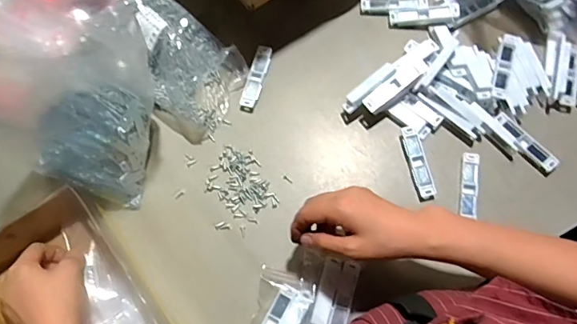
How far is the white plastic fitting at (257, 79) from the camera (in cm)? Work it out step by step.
Endpoints: (266, 46), (244, 112)
Physical size: about 9.8 cm
Apparent size = sqrt((266 - 244)^2 + (112 - 46)^2) = 70 px
Focal length: about 450 px
Distance = focal length * physical size / apparent size = 450 * 9.8 / 70 = 63.0 cm
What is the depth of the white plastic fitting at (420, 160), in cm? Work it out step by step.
Endpoints: (406, 127), (428, 201)
Physical size: about 10.1 cm
Apparent size = sqrt((428 - 406)^2 + (201 - 127)^2) = 77 px
Distance = focal length * physical size / apparent size = 450 * 10.1 / 77 = 59.0 cm
